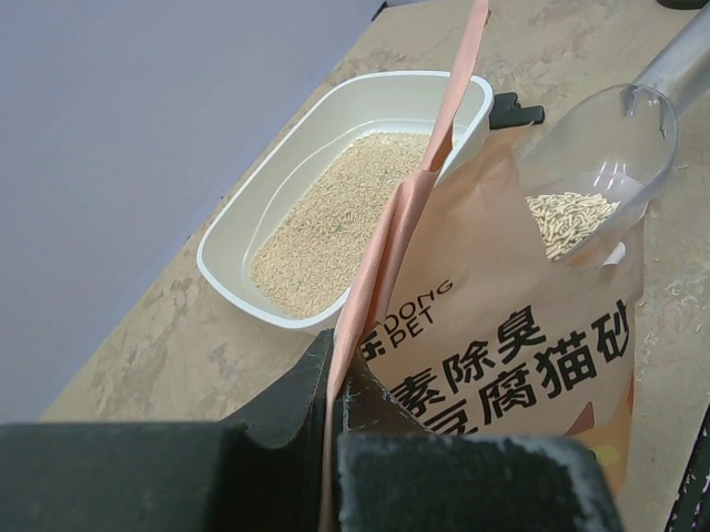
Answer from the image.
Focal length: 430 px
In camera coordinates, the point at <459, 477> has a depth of 3.1cm.
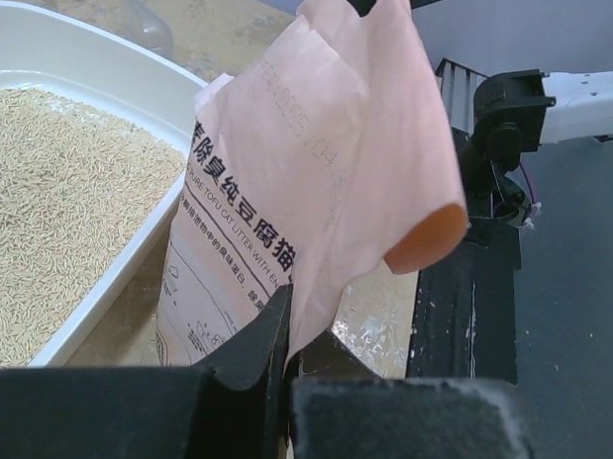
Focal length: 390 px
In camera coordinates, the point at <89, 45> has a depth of 39.8cm.
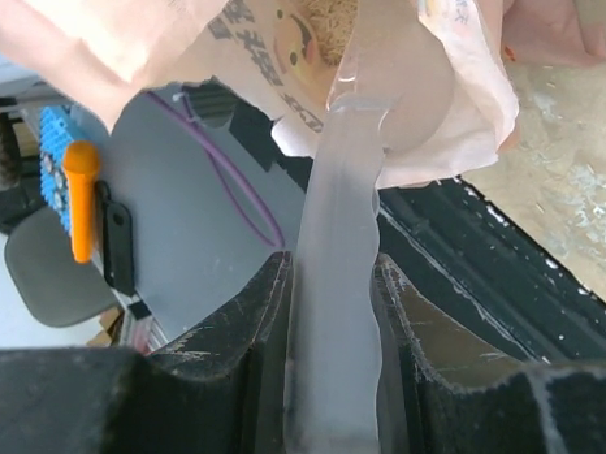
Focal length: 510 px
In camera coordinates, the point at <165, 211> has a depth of 65.1cm.
